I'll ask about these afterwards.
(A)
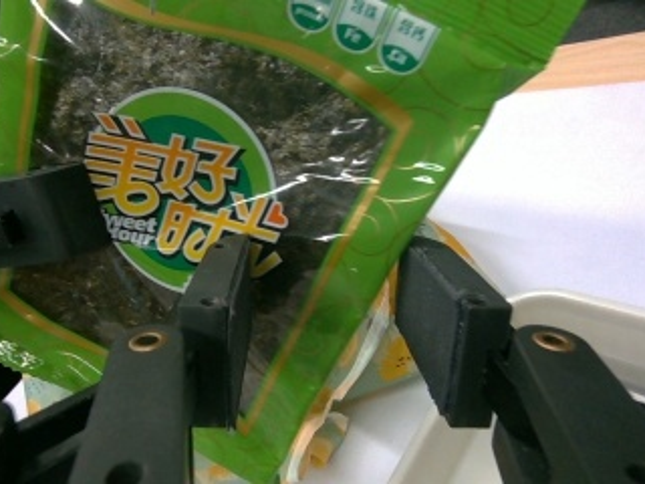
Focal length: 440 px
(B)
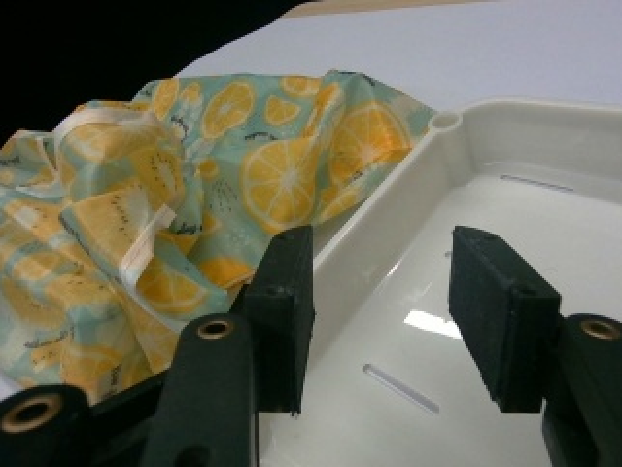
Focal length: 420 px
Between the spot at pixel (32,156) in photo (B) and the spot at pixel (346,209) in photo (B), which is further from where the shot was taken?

The spot at pixel (32,156) in photo (B).

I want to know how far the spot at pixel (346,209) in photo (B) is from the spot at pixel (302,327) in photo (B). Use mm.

Roughly 153 millimetres.

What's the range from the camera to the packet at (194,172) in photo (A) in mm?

Roughly 108 millimetres.

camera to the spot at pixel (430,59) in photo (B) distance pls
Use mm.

Roughly 328 millimetres.

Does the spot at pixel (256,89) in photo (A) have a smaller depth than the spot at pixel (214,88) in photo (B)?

Yes.

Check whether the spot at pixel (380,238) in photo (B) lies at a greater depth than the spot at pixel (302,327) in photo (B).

Yes.

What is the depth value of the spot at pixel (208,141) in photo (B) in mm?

Roughly 304 millimetres.

